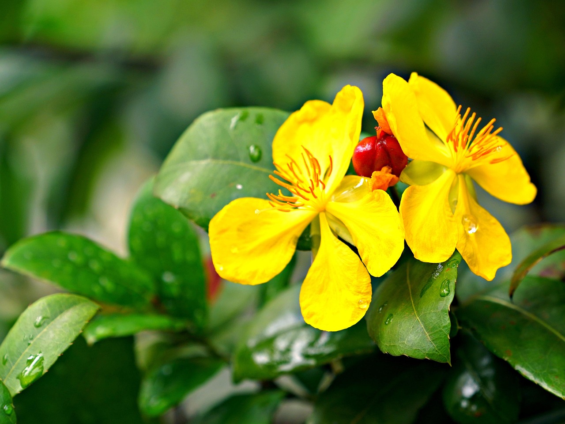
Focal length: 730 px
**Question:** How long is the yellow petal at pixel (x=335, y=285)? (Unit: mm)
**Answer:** It's about 19 mm long.

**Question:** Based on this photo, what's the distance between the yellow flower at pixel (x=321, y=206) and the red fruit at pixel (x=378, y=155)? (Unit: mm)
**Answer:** Just about 13 mm.

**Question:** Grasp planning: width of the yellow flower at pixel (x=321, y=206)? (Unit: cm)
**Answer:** 3.6 cm wide.

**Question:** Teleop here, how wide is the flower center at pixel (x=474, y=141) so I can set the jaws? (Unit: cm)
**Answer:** Probably around 1.1 cm.

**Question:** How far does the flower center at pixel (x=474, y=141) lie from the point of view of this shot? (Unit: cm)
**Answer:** 12.3 cm.

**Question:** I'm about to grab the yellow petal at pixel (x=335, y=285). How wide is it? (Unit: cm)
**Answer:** Roughly 1.1 cm.

